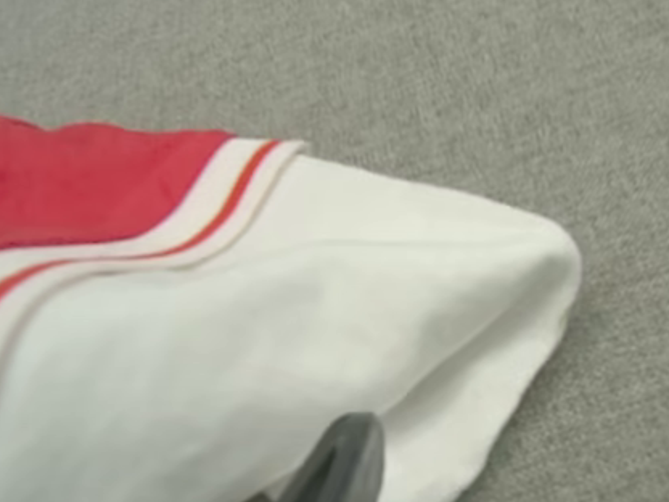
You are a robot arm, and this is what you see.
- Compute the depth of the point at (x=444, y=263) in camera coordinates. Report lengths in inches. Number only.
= 4.5
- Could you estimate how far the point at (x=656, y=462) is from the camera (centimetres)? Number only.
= 10.4
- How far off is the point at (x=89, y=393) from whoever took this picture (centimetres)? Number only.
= 11.0
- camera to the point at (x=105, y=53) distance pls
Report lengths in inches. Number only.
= 9.6
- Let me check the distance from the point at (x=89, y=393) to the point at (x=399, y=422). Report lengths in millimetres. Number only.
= 42
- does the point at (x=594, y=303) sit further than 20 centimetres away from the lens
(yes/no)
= no
